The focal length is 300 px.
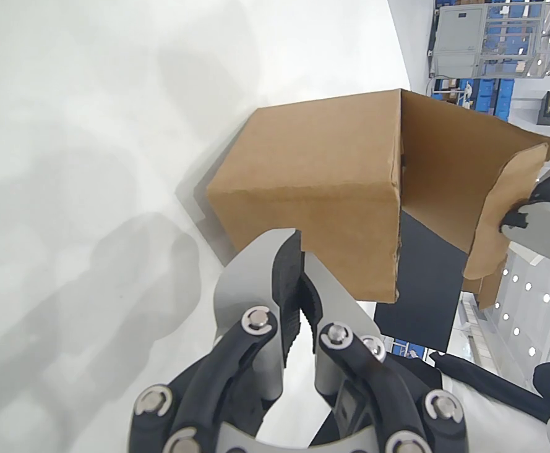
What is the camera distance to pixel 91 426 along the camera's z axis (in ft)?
0.37

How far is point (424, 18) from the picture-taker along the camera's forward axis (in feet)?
14.64

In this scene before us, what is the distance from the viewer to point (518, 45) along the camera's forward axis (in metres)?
5.12

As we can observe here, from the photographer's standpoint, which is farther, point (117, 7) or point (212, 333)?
point (212, 333)

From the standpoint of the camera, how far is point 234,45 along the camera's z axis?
16.3 centimetres

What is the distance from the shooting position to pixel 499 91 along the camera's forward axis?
6075mm

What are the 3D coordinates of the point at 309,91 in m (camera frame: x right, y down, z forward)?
(0.027, -0.106, 0.242)

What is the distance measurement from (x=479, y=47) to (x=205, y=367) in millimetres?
6886

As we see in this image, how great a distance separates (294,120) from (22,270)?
0.13 meters

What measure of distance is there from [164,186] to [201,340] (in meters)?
0.09

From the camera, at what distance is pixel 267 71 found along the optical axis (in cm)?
19.1

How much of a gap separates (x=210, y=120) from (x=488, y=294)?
1.29 metres

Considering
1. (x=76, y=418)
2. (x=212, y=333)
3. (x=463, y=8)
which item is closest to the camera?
(x=76, y=418)

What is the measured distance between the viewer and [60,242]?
0.10 metres

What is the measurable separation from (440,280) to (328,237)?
1.13 m

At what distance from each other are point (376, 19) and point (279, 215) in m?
0.34

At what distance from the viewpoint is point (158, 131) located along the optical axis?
0.13m

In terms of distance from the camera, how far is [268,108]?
18.0 cm

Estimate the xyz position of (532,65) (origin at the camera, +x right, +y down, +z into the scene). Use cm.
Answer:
(506.3, -322.4, 548.5)

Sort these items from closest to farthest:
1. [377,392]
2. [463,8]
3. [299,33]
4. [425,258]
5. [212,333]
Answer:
[377,392], [212,333], [299,33], [425,258], [463,8]

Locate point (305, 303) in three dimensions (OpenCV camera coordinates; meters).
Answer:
(0.011, 0.028, 0.107)

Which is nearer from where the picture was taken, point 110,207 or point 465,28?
point 110,207

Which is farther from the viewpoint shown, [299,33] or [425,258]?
[425,258]
